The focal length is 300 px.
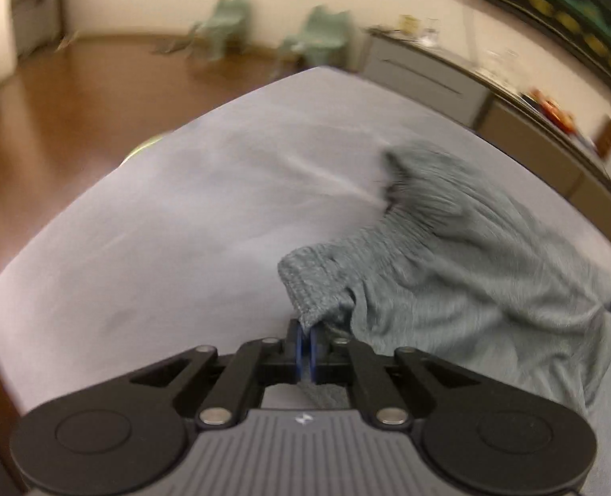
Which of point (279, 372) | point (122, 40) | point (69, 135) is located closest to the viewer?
point (279, 372)

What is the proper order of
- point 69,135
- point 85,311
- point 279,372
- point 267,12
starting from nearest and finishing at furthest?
1. point 279,372
2. point 85,311
3. point 69,135
4. point 267,12

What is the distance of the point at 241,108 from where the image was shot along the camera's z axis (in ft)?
1.134

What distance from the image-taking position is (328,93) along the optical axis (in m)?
0.421

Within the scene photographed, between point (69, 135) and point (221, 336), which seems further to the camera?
point (69, 135)

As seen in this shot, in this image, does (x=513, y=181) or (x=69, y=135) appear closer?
(x=513, y=181)

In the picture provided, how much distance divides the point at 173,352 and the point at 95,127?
1.479m

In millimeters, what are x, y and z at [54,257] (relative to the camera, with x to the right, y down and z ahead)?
(-204, 5, 177)

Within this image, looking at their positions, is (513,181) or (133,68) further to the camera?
(133,68)

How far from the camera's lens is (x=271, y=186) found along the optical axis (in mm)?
260

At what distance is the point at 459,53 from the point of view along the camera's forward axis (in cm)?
121.0

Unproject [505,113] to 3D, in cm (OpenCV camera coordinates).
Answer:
(90.0, -62.4, 102.0)

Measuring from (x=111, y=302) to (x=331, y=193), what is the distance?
204 millimetres

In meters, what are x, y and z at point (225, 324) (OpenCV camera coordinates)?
(-0.050, 0.048, 0.177)

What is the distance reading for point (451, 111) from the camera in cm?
119.4

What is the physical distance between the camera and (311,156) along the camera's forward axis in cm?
29.9

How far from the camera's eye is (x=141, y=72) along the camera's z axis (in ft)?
4.989

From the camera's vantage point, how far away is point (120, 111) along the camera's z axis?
1.189 metres

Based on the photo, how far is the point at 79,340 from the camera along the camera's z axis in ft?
0.481

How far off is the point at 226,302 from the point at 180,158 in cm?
16.6

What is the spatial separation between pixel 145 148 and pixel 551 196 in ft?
2.075

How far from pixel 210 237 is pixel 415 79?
55.53 inches

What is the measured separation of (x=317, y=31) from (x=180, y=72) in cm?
88.5
